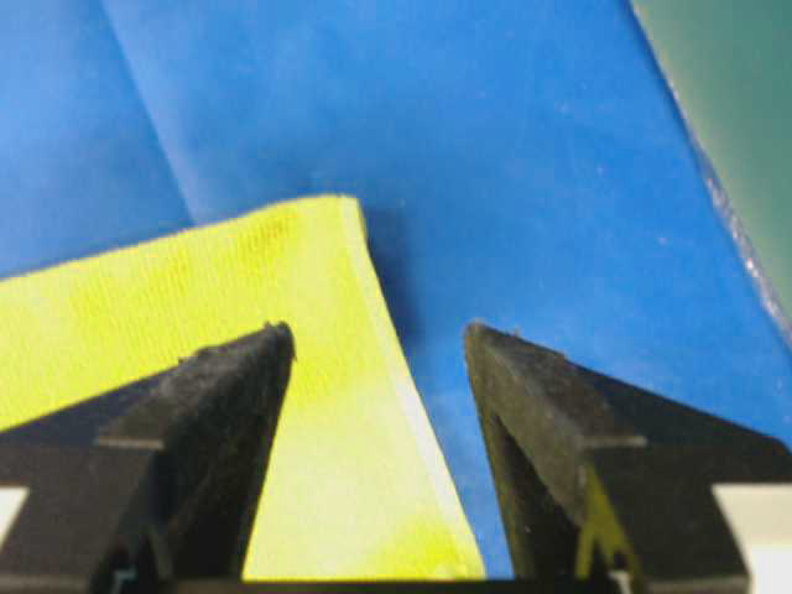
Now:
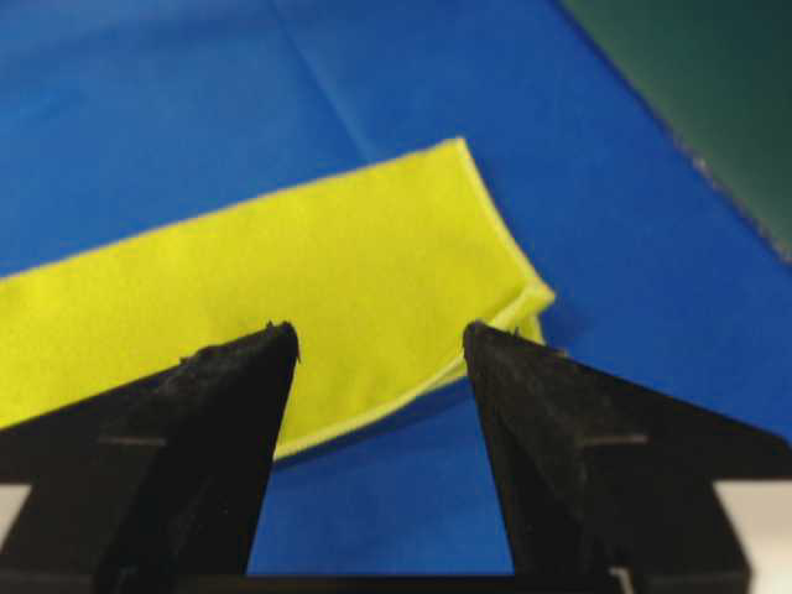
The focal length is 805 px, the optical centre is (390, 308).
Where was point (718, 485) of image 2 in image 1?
on the gripper
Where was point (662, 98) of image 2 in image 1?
[706, 90]
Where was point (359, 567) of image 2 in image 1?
out of view
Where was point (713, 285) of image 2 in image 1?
hidden
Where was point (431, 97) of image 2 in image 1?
[325, 58]
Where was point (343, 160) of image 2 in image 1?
[161, 194]
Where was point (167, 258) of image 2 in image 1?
out of view
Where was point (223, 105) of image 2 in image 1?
out of view
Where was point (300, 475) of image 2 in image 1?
out of view
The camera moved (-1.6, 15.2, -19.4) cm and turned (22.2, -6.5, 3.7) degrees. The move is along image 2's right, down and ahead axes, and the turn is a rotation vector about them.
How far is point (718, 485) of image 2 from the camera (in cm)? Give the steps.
Match in image 1: it moves with the camera, so can't triangulate
Estimated depth ≈ 8.0 cm
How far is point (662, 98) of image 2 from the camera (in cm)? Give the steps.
Match in image 1: (706, 90)
Lens distortion: small
Corrected for the turn = (706, 90) rotated by (-22.2, 6.5, -3.7) degrees = (800, 381)
Parallax in y = 381 − 98 = 283 px
Pixels from centre = 381 − 308 = 73 px
Depth = (focal length × move down − pixels from centre × move ahead) ÷ parallax = (805 × 15.2 − 73 × (-19.4)) ÷ 283 = (12236 − (-1416.2)) ÷ 283 = 13652.2 ÷ 283 = 48.2 cm
